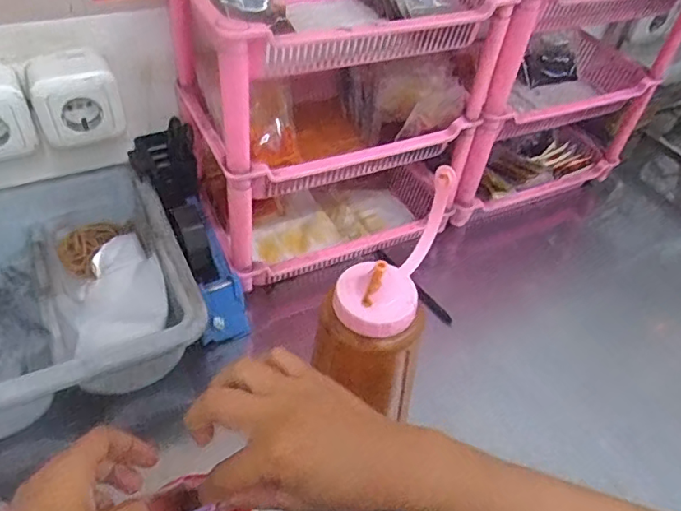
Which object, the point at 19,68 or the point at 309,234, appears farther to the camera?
the point at 309,234

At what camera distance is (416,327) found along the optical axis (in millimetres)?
389

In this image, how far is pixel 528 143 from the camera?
0.840m

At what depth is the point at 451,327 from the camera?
2.081 feet

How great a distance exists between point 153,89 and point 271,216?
0.712 ft

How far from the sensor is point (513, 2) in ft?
1.638

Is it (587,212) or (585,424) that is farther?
(587,212)

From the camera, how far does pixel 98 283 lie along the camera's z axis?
606 mm

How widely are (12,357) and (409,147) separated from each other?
0.447 metres

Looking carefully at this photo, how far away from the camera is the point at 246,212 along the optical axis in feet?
1.777

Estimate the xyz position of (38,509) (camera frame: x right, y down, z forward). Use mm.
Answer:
(-140, 117, 254)

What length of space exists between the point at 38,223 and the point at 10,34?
213mm

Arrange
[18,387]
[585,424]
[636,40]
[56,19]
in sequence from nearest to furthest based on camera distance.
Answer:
[18,387]
[56,19]
[585,424]
[636,40]

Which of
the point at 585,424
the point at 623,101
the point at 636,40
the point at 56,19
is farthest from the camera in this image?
the point at 636,40

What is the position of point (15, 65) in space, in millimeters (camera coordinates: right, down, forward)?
(-315, -184, 517)

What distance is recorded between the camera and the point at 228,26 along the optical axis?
0.407m

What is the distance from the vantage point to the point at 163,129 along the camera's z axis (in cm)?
64.4

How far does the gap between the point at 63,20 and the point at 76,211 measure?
8.58 inches

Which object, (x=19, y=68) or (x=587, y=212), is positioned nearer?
(x=19, y=68)

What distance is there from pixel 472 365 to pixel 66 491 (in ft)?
1.449

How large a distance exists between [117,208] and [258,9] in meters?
0.302

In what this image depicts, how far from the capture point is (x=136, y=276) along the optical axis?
605mm

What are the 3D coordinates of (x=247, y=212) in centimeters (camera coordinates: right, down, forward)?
(-9.2, -4.3, 54.2)
